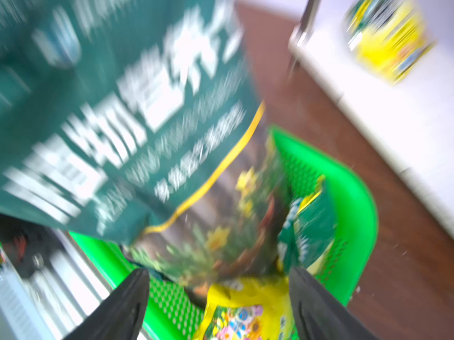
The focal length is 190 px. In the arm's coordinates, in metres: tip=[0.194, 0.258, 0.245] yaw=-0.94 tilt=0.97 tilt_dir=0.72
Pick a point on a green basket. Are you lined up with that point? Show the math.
Green basket: pixel (172, 319)
Spot straight below the gripper: (221, 281)
Gap right in the picture ≈ -0.054 m
Gap up in the picture ≈ -0.033 m
Picture right, in the arm's axes = (cos(yaw), sin(yaw)) = (cos(-0.94), sin(-0.94)) = (0.590, -0.808)
Picture up, in the arm's axes = (-sin(yaw), cos(yaw)) = (0.808, 0.590)
Move = gap right × picture right + gap up × picture up = -0.054 × (0.590, -0.808) + (-0.033) × (0.808, 0.590) = (-0.059, 0.024) m
Goal = tip + move = (0.194, 0.258) + (-0.059, 0.024) = (0.135, 0.282) m
Length of the move = √((-0.059)² + 0.024²) = 0.064 m
Lined up (within 0.02 m)? 0.064 ≥ 0.02, so no
